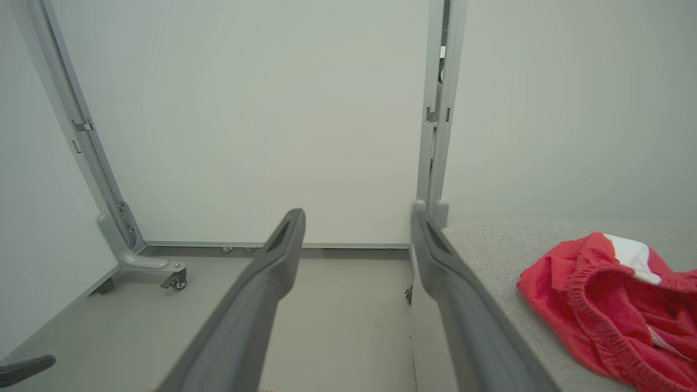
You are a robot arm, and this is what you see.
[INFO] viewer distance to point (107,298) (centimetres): 79.6
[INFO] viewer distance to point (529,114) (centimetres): 66.7
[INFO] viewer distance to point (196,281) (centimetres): 85.3
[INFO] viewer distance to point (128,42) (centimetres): 66.0
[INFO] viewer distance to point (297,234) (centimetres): 10.0
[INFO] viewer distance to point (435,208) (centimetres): 78.3
